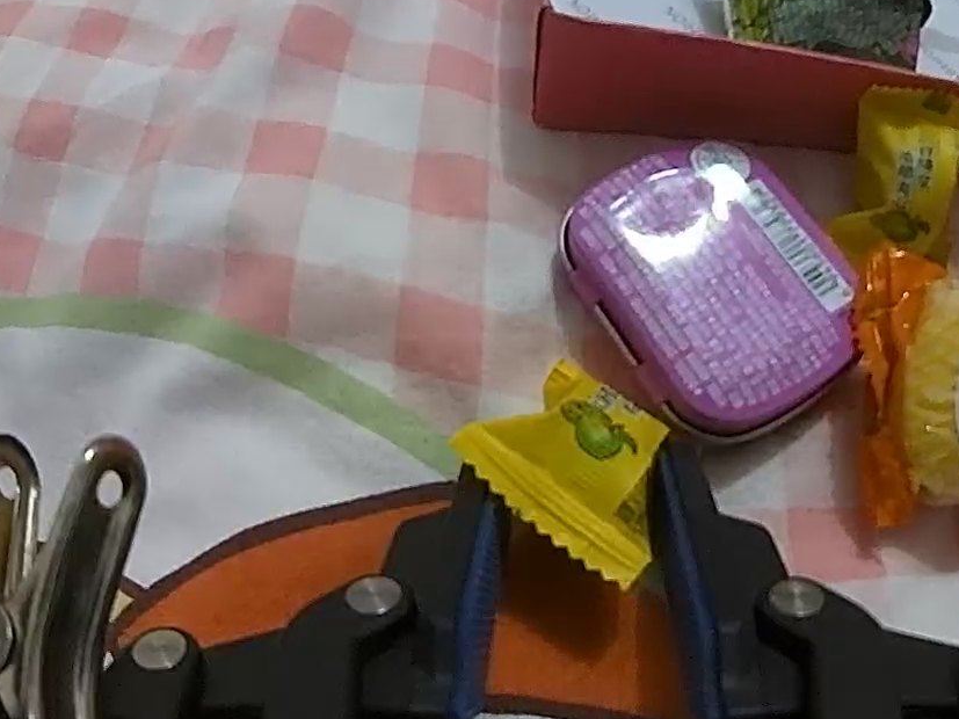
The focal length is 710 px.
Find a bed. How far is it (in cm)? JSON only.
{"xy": [200, 91], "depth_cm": 15.0}
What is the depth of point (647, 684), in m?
0.096
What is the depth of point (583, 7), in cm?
18.5
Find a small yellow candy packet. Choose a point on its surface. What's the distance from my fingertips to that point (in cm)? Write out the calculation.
Where the fingertips would meet: at (573, 464), depth ~ 13.1 cm
Small yellow candy packet: at (576, 479), depth ~ 10.0 cm
Ahead = object depth - fingertip depth = 10.0 - 13.1 = -3.1 cm
Right of the fingertips ~ 0.1 cm
Down from the fingertips ~ -0.6 cm
Straight-line distance = sqrt(ahead**2 + right**2 + down**2) = sqrt((-3.1)**2 + 0.1**2 + (-0.6)**2) = 3.2 cm
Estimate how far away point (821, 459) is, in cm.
12.4
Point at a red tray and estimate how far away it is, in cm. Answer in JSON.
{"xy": [675, 79], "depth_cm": 14.4}
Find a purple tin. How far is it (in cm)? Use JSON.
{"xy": [704, 293], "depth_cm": 12.7}
